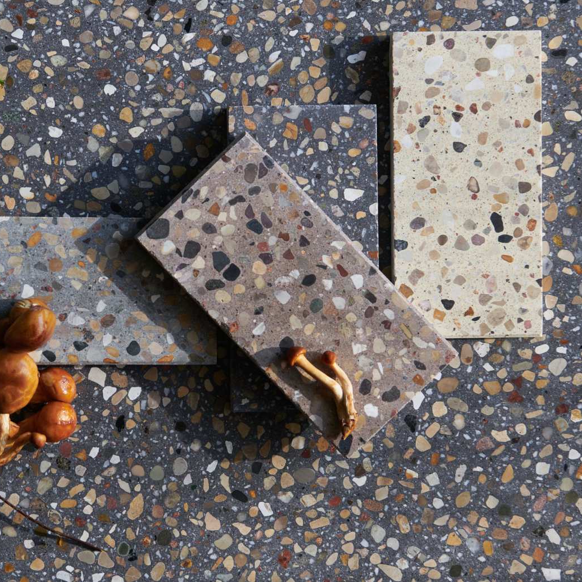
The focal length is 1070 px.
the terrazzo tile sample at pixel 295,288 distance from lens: 69.8 centimeters
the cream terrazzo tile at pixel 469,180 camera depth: 71.4 centimeters
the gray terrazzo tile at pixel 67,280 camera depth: 70.7 centimeters
